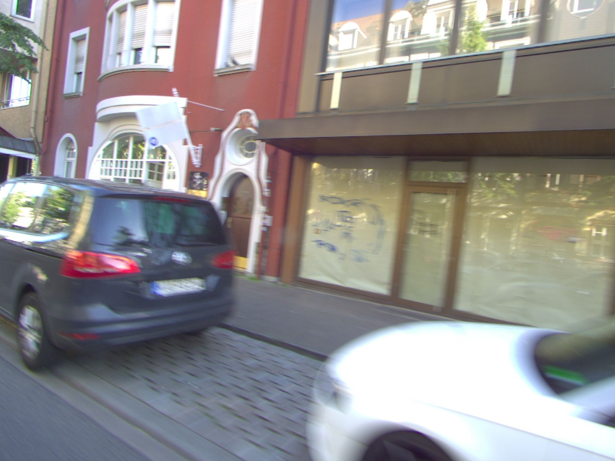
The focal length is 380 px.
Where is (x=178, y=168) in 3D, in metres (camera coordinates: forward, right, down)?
(10.78, -3.56, -1.64)

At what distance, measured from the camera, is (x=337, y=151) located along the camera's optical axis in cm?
757

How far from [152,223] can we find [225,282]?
963 millimetres

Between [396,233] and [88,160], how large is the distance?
37.3 ft

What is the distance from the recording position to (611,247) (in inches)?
205

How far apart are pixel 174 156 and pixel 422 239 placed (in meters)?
7.39

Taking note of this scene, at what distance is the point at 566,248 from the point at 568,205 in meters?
0.64

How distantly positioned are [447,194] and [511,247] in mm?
1365

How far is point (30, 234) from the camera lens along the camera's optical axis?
11.9 ft

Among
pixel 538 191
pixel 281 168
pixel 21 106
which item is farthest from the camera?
pixel 21 106

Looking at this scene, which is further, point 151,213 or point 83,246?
point 151,213

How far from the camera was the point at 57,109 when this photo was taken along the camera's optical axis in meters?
15.1

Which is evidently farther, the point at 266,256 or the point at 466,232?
the point at 266,256

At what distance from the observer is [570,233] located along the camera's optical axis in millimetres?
5516

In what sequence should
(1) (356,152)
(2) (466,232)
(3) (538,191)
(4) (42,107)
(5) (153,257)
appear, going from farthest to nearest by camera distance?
(4) (42,107), (1) (356,152), (2) (466,232), (3) (538,191), (5) (153,257)

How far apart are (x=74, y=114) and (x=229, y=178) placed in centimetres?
830

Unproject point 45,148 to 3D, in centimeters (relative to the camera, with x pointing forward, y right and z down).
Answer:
(1523, -997, -300)

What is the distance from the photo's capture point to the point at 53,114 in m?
15.2

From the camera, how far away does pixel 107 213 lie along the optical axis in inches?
131

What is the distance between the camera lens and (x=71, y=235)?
3232 millimetres

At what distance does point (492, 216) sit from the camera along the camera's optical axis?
6163 mm

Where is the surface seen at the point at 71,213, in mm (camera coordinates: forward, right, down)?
(3282, -1951, -131)

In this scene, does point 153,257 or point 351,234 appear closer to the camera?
point 153,257
